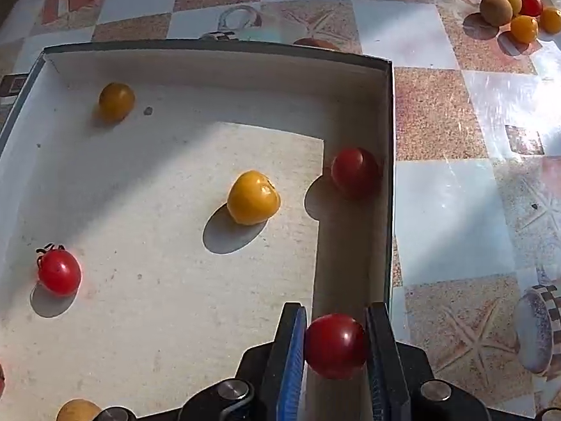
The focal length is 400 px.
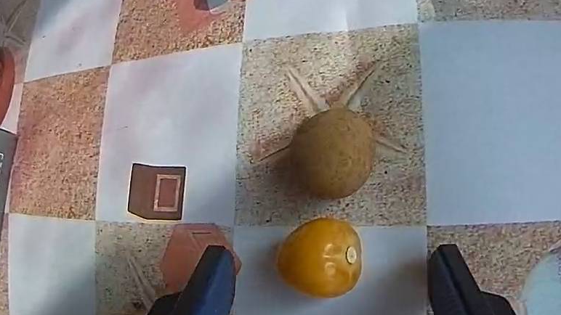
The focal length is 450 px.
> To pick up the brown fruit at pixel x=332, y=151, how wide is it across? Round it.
around 1 in
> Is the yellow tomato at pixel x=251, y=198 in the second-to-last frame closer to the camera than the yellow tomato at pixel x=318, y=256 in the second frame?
no
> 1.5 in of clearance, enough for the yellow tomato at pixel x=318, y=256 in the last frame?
yes
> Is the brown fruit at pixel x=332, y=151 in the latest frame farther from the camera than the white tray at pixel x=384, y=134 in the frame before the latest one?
no
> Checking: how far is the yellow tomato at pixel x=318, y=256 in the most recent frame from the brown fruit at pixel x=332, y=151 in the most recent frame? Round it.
around 1 in
